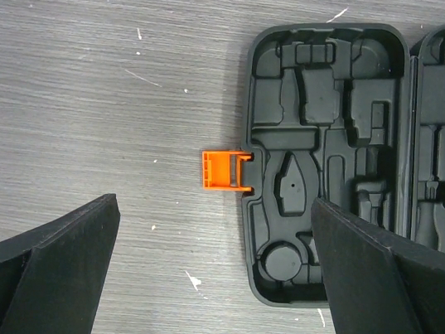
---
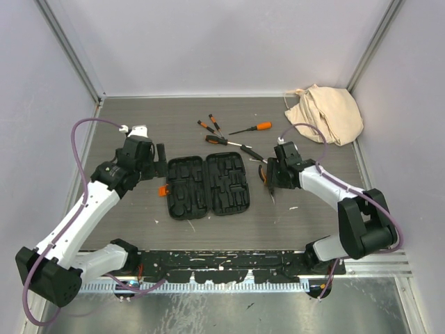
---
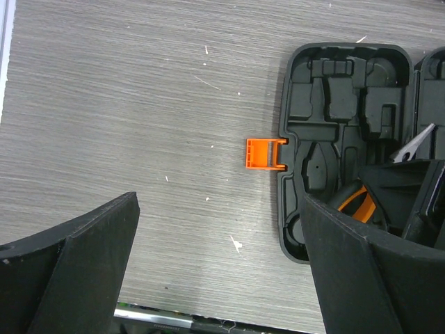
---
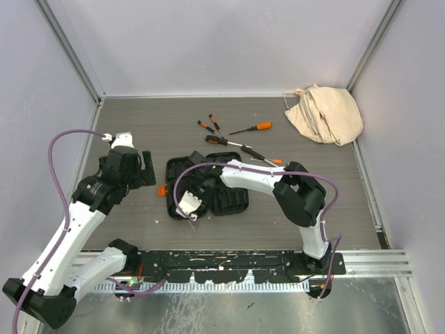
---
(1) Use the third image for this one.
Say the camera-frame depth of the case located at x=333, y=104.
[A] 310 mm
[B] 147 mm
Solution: A
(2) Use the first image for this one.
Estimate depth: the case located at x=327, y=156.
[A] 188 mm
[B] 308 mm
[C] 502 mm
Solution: B
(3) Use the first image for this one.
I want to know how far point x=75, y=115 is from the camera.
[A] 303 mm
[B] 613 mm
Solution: A
